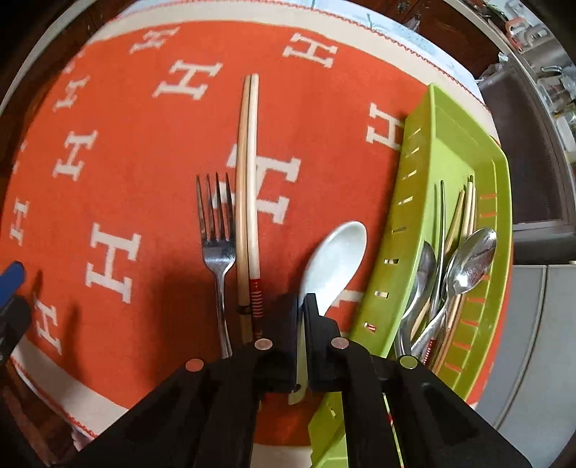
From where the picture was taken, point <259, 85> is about 12.5 cm away.
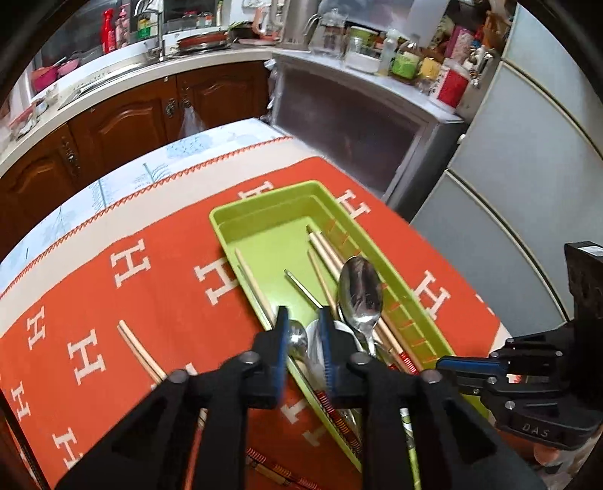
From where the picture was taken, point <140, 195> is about 25.1 cm away.
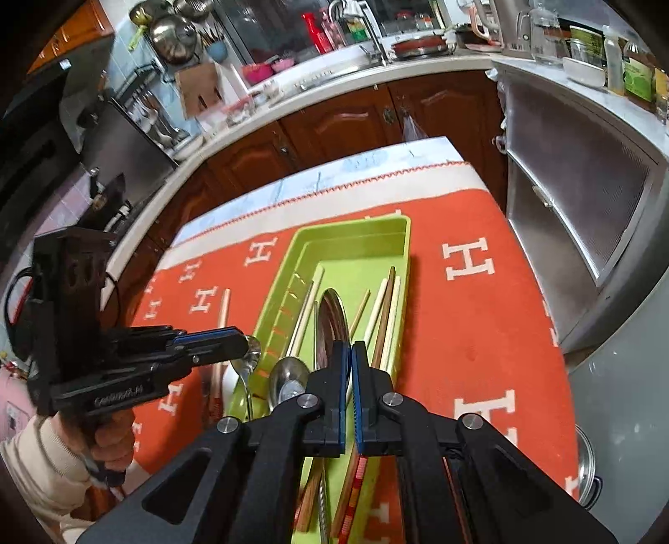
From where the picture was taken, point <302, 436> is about 6.7 cm away.
